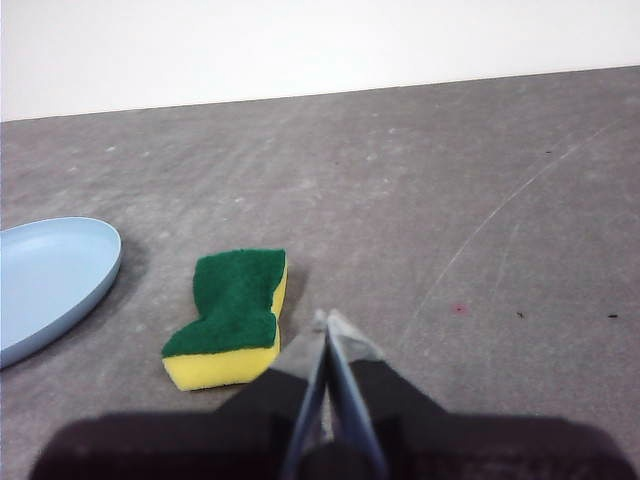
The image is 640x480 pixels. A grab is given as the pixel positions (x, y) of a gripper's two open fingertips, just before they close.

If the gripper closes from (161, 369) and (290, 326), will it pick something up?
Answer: Yes

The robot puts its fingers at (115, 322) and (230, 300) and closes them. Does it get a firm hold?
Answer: No

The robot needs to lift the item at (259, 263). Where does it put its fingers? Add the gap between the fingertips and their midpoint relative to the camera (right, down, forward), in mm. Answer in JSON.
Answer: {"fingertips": [[188, 316], [297, 296]], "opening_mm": 79, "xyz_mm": [-60, 48, 322]}

